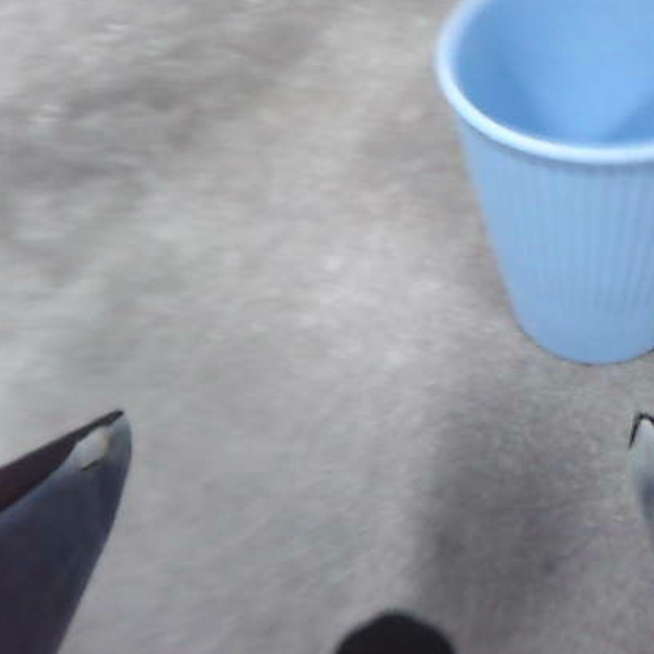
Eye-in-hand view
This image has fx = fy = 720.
How far would the fingers have to move in a straight line to touch the cup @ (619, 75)?
(A) 23.4cm
(B) 13.6cm
(C) 40.4cm
(D) 7.9cm
-> B
